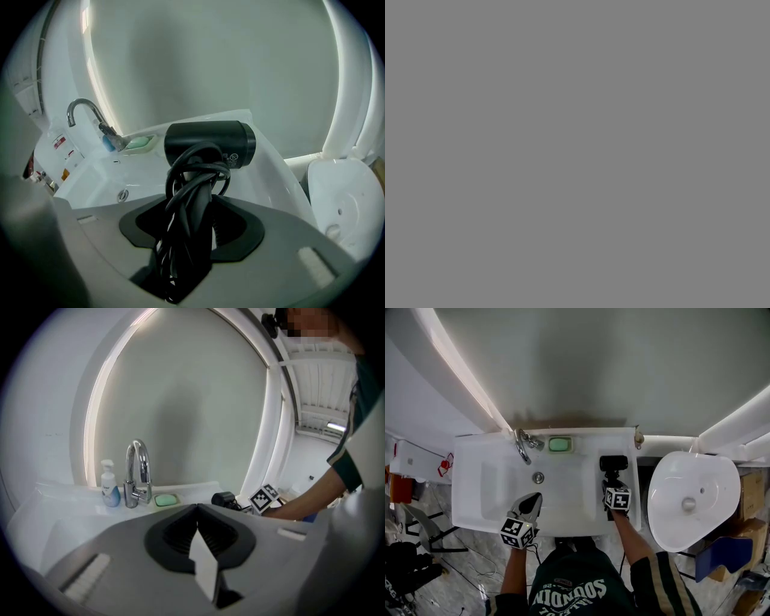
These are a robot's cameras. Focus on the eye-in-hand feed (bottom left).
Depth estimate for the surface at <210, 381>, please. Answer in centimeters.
49.5 centimeters

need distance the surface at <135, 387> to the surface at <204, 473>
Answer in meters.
0.700 meters

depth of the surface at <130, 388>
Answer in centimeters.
31.4 centimeters

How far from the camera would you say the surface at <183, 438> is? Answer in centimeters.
53.3 centimeters

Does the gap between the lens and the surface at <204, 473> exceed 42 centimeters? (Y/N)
Y

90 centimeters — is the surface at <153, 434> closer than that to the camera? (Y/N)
Y

